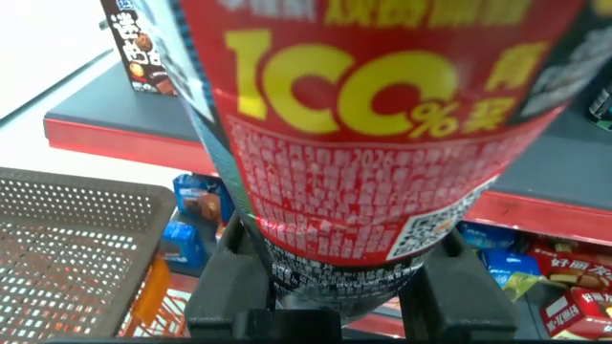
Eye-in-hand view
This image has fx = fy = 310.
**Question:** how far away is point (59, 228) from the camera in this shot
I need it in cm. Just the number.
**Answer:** 43.1

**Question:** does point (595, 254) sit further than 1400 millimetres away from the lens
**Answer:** no

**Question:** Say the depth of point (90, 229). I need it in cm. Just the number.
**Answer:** 42.9

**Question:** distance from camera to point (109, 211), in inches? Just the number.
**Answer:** 16.2

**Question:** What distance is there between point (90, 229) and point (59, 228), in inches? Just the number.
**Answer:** 1.7

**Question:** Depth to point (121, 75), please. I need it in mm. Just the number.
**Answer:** 486

